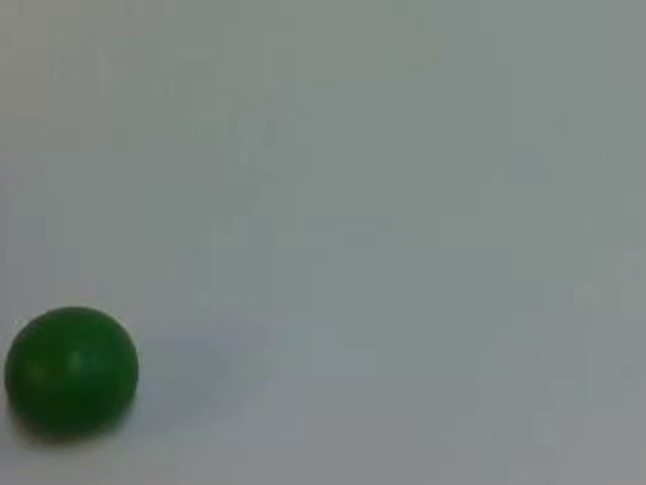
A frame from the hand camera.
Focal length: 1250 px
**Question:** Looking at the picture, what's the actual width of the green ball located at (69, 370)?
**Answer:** 1.7 inches

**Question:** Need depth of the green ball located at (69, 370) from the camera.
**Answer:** 16.5 inches

